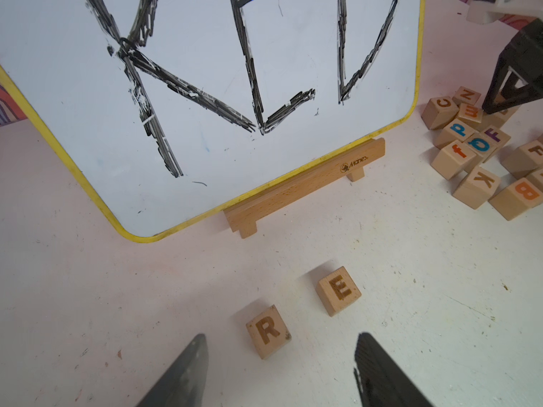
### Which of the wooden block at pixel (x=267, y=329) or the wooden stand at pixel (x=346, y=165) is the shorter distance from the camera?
wooden block

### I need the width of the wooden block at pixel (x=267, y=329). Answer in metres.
0.029

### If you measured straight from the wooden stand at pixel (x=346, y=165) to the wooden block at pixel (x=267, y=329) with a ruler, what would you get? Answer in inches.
6.7

